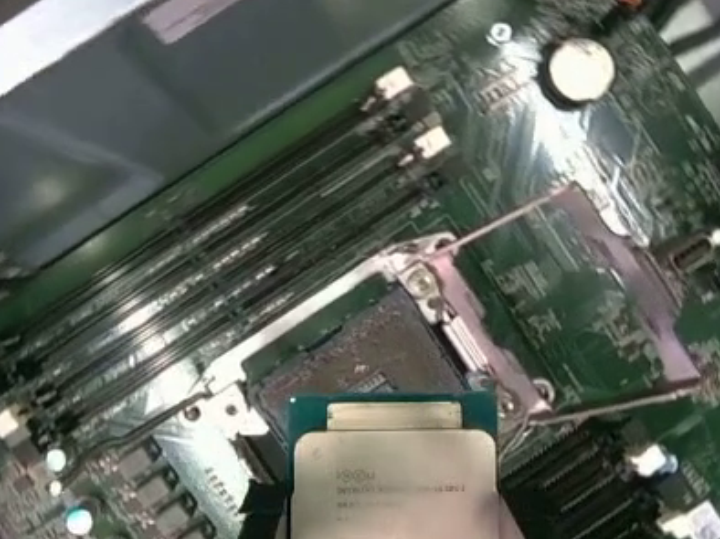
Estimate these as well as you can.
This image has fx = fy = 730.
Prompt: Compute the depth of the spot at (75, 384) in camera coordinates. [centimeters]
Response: It's roughly 22.4 cm from the lens.

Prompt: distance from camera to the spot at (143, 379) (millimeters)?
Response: Close to 227 mm.

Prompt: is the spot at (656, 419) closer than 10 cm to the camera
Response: no

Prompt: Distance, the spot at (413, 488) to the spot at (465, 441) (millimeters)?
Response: The distance is about 14 mm.

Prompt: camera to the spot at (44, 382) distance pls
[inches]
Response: Estimated at 8.7 in.

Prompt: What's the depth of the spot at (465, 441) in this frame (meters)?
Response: Depth: 0.149 m.

